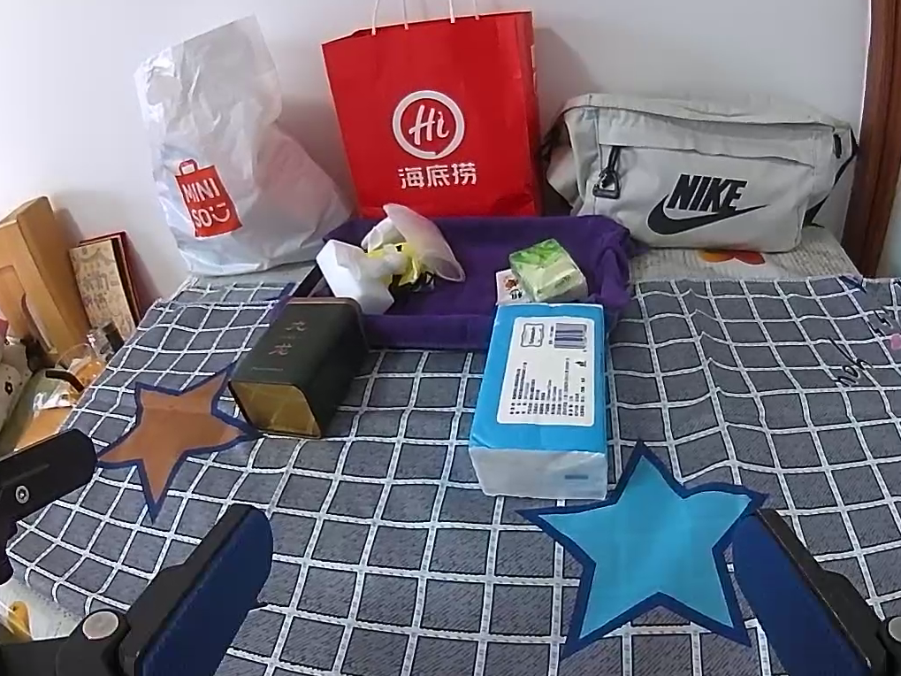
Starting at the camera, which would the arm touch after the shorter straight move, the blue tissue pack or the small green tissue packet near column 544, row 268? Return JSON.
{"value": "the blue tissue pack"}
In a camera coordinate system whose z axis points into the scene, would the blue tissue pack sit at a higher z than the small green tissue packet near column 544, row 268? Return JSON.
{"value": "no"}
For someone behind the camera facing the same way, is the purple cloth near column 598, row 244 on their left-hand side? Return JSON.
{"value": "no"}
